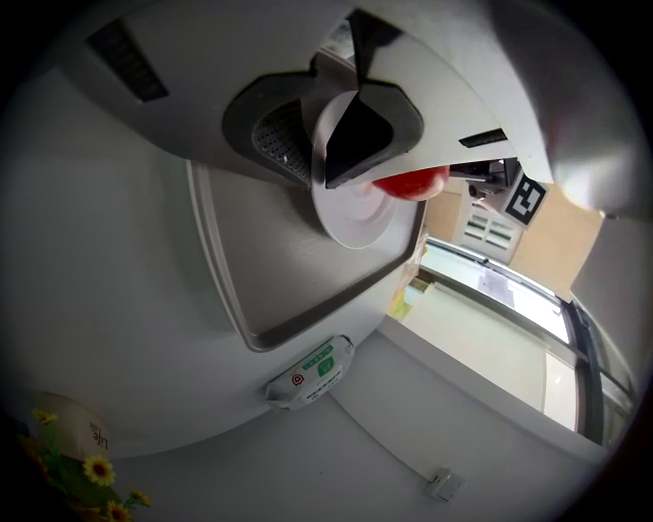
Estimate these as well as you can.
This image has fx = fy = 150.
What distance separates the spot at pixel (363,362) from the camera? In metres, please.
0.453 m
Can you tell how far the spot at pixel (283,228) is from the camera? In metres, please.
0.126 m
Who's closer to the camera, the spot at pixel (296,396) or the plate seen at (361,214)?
The plate seen at (361,214)
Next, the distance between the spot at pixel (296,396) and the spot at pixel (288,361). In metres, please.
0.058 m
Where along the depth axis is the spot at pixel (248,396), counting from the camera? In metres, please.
0.198 m
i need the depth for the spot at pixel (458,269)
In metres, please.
1.307 m
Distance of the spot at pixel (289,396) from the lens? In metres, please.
0.196 m
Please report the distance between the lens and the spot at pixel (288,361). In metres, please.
0.226 m
